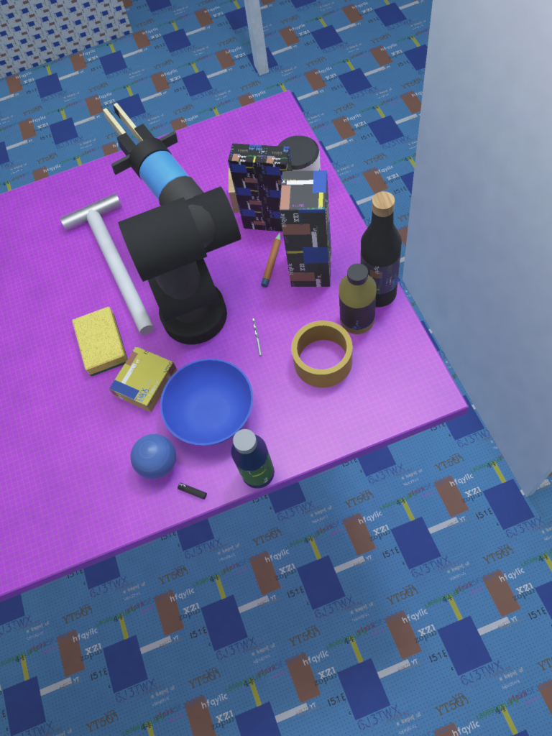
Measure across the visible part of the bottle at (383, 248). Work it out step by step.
Physical span ≈ 5.7 cm
Edge pixels: (360, 248), (400, 249)
Span in the image = √((400 - 360)² + (249 - 248)²) = 40 px
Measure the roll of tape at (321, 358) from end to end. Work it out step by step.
Physical span ≈ 10.4 cm
Edge pixels: (321, 320), (321, 387)
Span in the image = 387 - 320 = 67 px
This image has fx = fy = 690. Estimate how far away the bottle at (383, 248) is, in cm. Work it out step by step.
Distance = focal length · physical span / span in the image = 690 · 5.7 / 40 = 98.3 cm
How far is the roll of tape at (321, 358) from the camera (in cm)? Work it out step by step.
Distance = focal length · physical span / span in the image = 690 · 10.4 / 67 = 107.1 cm
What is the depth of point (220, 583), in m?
1.84
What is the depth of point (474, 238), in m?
1.55
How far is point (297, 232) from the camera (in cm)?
102.8
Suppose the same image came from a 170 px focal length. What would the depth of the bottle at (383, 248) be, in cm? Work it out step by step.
Distance = focal length · physical span / span in the image = 170 · 5.7 / 40 = 24.2 cm
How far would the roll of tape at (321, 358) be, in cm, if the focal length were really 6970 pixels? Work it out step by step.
Distance = focal length · physical span / span in the image = 6970 · 10.4 / 67 = 1081.9 cm
